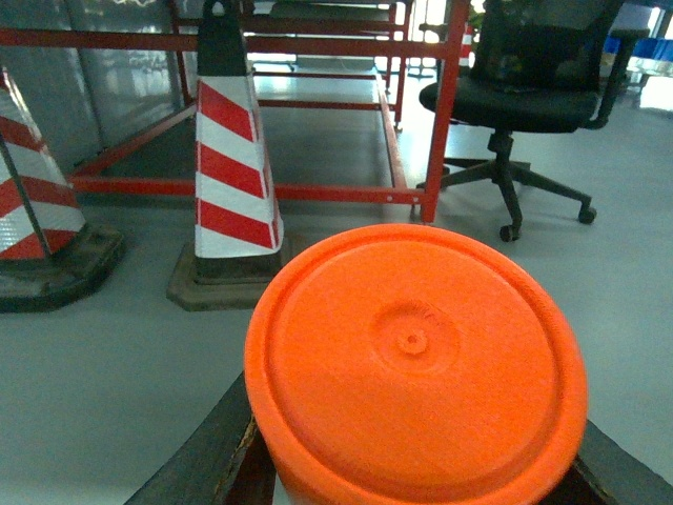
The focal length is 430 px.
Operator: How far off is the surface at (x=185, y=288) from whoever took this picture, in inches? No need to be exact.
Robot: around 42 in
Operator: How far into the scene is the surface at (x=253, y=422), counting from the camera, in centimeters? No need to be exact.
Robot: around 7 cm
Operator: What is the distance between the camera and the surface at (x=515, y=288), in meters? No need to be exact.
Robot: around 0.07 m
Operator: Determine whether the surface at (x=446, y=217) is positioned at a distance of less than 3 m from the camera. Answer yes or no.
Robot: yes
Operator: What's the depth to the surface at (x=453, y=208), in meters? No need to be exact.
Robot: around 1.59 m
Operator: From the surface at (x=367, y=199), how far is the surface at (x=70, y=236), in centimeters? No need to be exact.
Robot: around 84 cm
